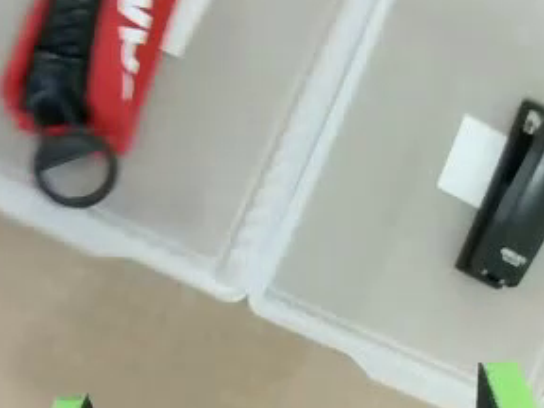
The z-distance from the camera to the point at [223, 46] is 15.8 inches.
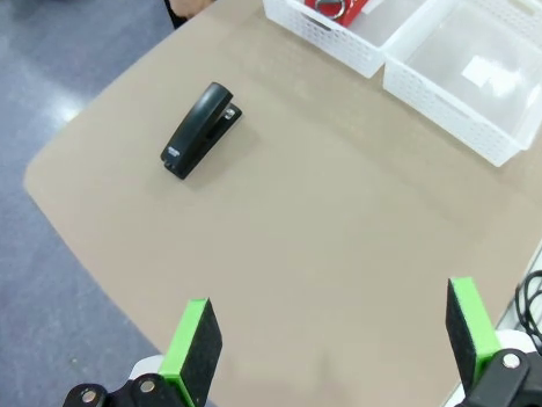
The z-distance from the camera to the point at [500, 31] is 23.0 inches.
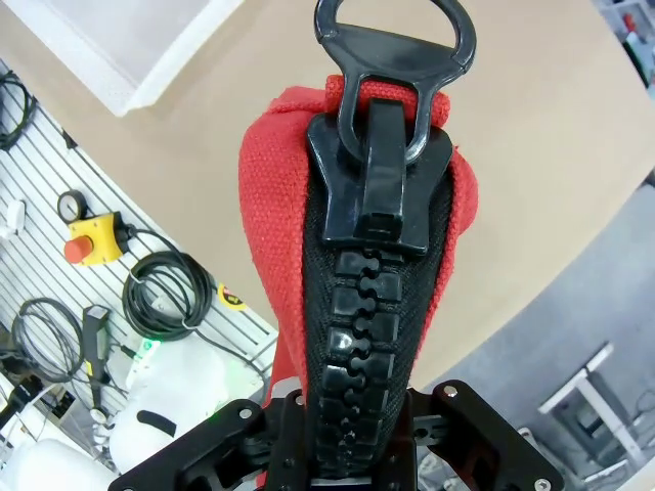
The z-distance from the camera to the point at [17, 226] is 20.8 inches.
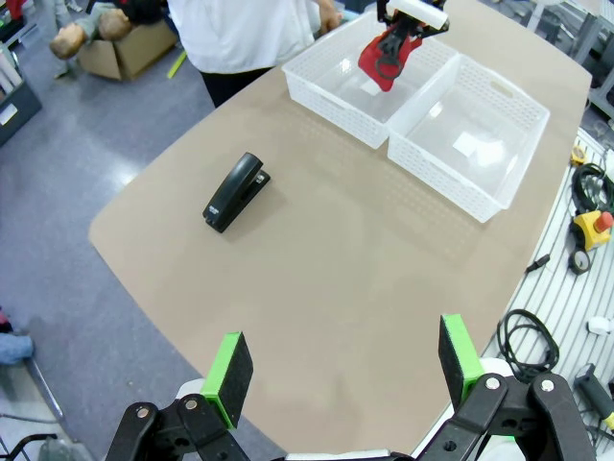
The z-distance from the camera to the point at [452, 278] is 18.7 inches.
